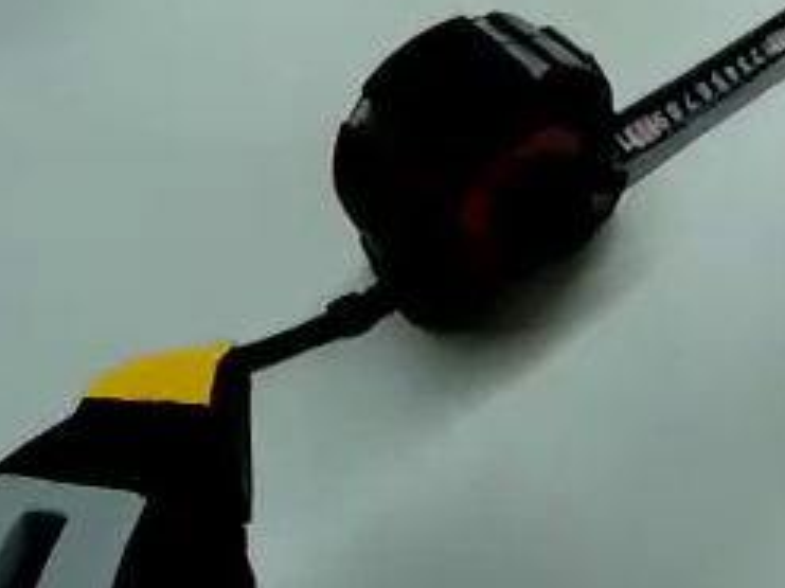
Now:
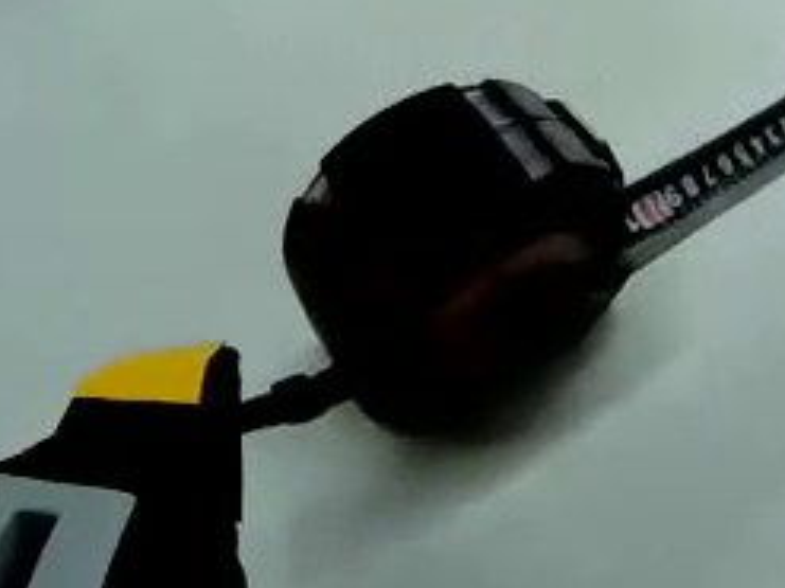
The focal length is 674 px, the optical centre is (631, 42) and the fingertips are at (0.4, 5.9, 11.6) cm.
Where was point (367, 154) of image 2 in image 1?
[397, 77]
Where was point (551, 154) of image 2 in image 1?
[548, 59]
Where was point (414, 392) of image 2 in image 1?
[442, 285]
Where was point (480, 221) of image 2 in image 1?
[491, 121]
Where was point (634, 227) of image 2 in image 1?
[627, 146]
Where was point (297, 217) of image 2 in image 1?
[345, 140]
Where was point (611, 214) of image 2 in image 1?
[604, 125]
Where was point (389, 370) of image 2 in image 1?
[421, 267]
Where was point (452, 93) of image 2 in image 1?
[464, 22]
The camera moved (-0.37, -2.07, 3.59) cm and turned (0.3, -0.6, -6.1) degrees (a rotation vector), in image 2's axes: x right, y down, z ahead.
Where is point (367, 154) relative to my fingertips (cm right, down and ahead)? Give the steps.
Same point in image 1: (397, 77)
Lens distortion: too large to triangulate
Depth ≈ 13.6 cm
Right of the camera ≈ -5.7 cm
Down from the camera ≈ 2.4 cm
From the fingertips = (right, down, depth) − fingertips = (-5.7, 2.4, 13.6) − (0.4, 5.9, 11.6) = (-6.1, -3.5, 2.0) cm
Is that point where the fingertips would close? no
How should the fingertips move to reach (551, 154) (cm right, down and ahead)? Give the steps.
Same point in image 1: (548, 59)
Lens distortion: small
Without the rotation = (548, 59) rotated by (-0.3, 0.6, 6.1) degrees = (554, 54)
Shift in y = 54 − 154 = -100 px
Pixels from centre = 54 − 42 = 12 px
Depth = (focal length × move down − pixels from centre × move ahead) / shift = (674 × (-2.07) − 12 × 3.59) / (-100) = (-1395.18 − 43.08) / (-100) = -1438.26 / (-100) = 14.4 cm
Right of the camera = (x − centre x) × depth / focal length = (551 − 631) × 14.4 / 674 = -1.7 cm
Down from the camera = (y − centre y) × depth / focal length = (154 − 42) × 14.4 / 674 = 2.4 cm
From the fingertips = (right, down, depth) − fingertips = (-1.7, 2.4, 14.4) − (0.4, 5.9, 11.6) = (-2.1, -3.5, 2.8) cm
Is that point where the fingertips would close? no
